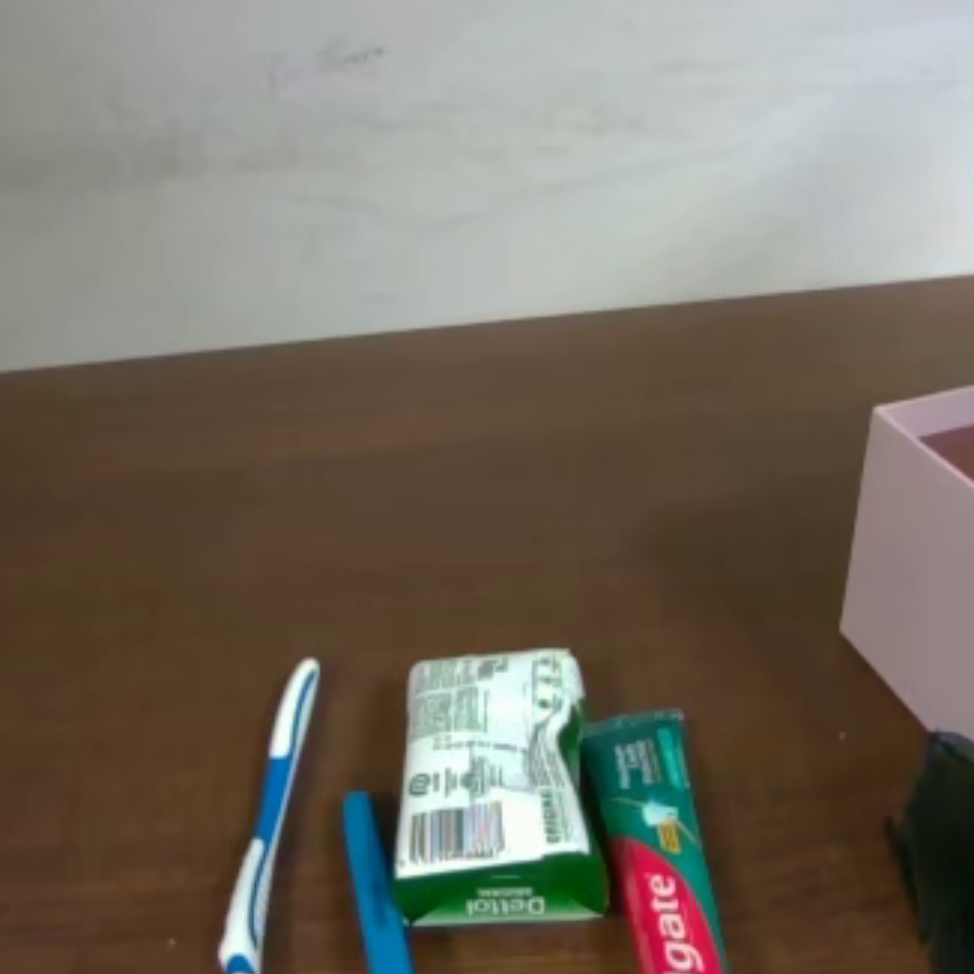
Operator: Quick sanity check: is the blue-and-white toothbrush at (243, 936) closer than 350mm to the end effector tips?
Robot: yep
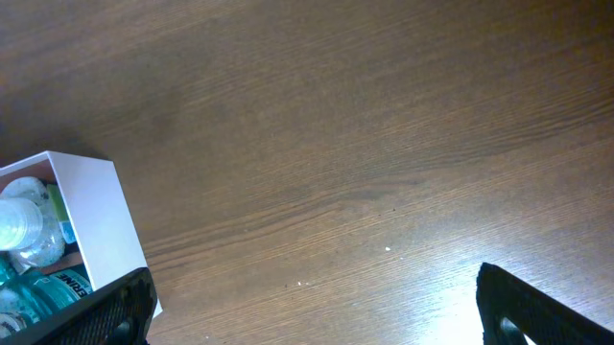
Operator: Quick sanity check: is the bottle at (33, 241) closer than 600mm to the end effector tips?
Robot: yep
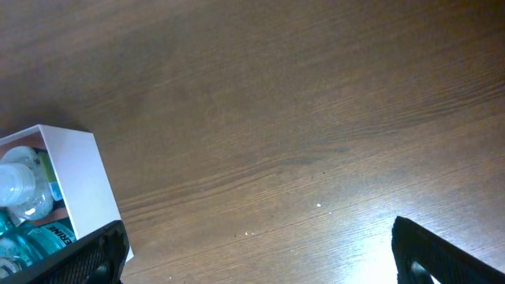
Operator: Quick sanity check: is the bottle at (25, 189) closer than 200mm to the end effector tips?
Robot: nope
